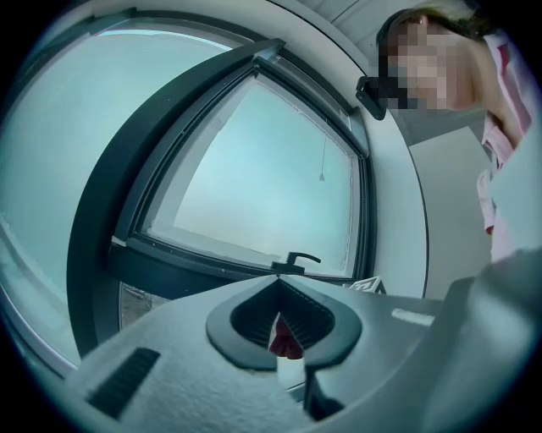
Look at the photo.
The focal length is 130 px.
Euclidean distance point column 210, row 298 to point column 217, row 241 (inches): 10.2
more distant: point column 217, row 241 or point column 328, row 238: point column 328, row 238
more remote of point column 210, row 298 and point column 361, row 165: point column 361, row 165
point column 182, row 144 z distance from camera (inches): 9.4
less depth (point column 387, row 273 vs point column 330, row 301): point column 330, row 301
